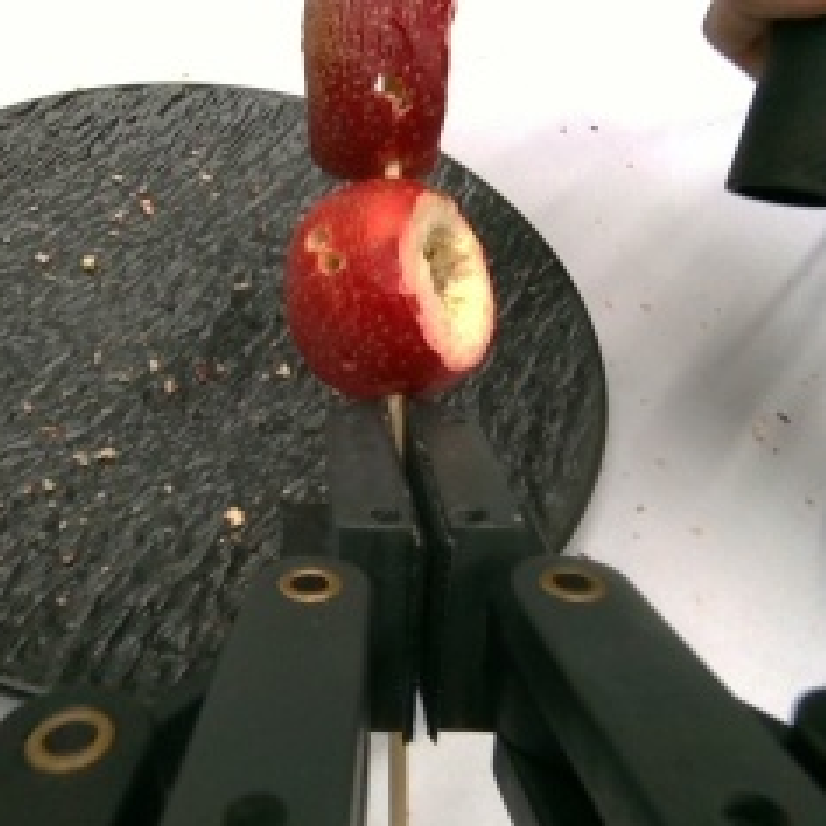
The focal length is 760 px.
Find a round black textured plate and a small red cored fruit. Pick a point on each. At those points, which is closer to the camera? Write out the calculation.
Round black textured plate: pixel (36, 393), depth ~ 18.8 cm
Small red cored fruit: pixel (386, 295), depth ~ 8.2 cm
Depths: 8.2 < 18.8
Closer: small red cored fruit
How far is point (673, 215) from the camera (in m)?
0.29
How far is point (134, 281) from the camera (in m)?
0.22
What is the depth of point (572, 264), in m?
0.26
